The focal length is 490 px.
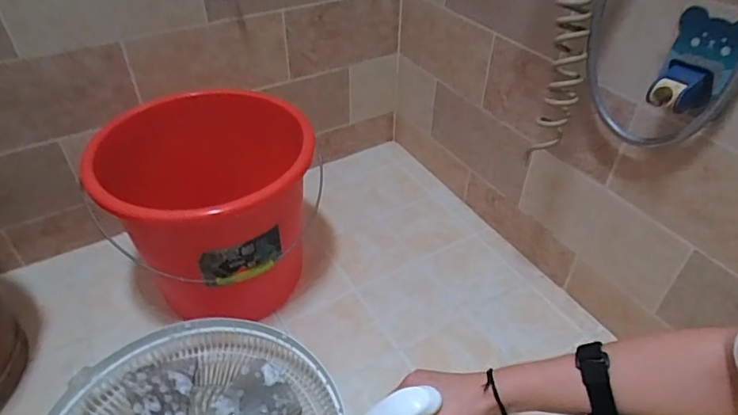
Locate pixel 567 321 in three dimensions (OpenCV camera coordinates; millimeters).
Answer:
(371, 214, 920)

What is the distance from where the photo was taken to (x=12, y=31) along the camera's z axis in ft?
2.499

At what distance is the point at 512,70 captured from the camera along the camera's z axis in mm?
914

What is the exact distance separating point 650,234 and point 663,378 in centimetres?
40.4

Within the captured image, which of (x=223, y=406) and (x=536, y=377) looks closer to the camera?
(x=536, y=377)

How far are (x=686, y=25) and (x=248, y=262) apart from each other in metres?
0.688

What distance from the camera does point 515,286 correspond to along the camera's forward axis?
0.975m

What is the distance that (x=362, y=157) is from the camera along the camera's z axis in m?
1.283

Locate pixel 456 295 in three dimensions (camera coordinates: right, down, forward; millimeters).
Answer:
(170, 171, 954)

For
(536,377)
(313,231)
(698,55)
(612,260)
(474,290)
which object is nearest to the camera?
(536,377)

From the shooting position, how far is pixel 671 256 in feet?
2.424

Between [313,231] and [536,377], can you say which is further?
[313,231]

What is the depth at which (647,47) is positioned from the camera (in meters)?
0.662

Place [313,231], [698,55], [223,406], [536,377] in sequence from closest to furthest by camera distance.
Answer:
[536,377] → [698,55] → [223,406] → [313,231]

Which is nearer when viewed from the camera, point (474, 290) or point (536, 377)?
point (536, 377)

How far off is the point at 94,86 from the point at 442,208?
0.740 meters

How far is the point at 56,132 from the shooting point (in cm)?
89.2

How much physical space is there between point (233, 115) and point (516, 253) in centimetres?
63.0

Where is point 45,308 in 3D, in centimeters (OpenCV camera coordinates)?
(-60.9, 19.0, 92.7)

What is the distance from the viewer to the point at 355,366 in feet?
2.712

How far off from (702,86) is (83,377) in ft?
3.056

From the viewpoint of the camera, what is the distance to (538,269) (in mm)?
1006

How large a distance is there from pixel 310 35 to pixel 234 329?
0.616 meters
